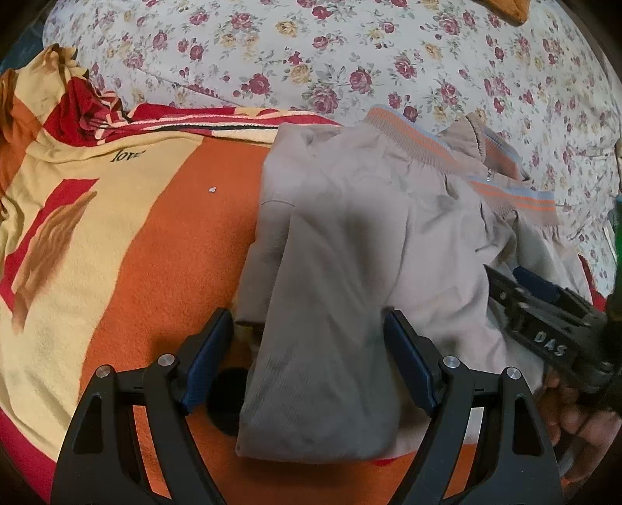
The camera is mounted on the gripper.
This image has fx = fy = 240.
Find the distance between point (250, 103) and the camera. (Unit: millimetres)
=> 225mm.
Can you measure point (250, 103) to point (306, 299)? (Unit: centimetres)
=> 23.7cm.
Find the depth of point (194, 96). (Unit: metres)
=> 0.215m.
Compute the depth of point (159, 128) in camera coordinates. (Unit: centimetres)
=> 19.1cm.
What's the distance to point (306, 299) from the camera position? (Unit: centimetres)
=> 9.5cm.
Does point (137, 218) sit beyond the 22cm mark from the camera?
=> No.
